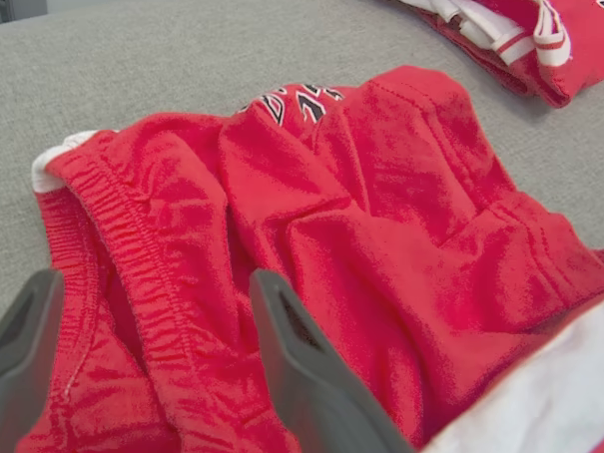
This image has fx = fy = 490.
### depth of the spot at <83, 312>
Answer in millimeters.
157 mm

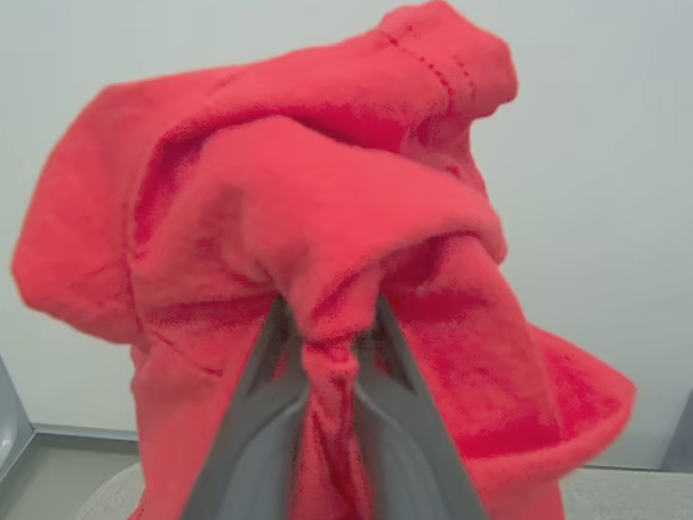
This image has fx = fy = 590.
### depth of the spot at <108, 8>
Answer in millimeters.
560 mm

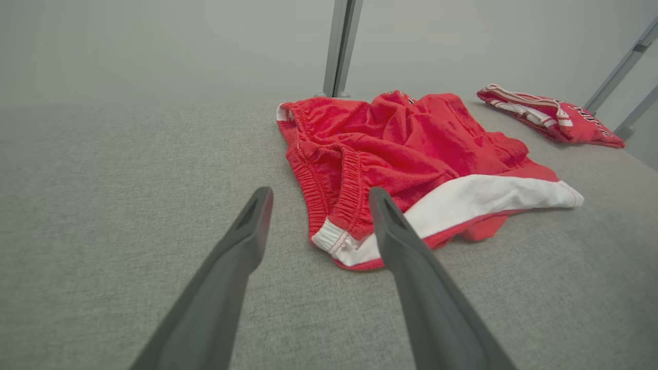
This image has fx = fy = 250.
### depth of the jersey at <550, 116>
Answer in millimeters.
381 mm

